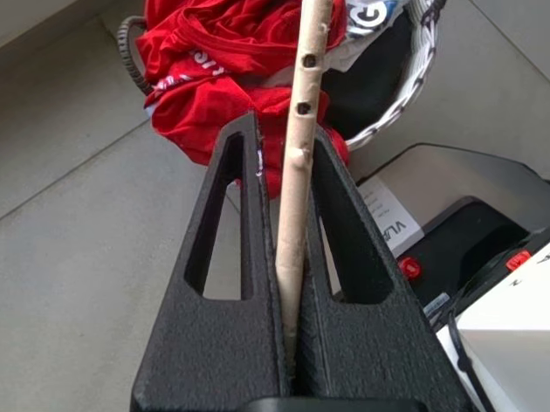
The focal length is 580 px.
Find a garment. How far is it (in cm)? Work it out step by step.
Location: (217, 42)
Edge pixels: (140, 58), (272, 73)
Size in the image = √((272 - 140)² + (73 - 58)²) = 133 px
Actual size ≈ 15.7 cm
Depth = focal length · actual size / size in the image = 580 · 15.7 / 133 = 68.5 cm
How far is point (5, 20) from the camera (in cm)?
98.2
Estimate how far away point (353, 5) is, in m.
0.744
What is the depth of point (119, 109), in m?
1.066
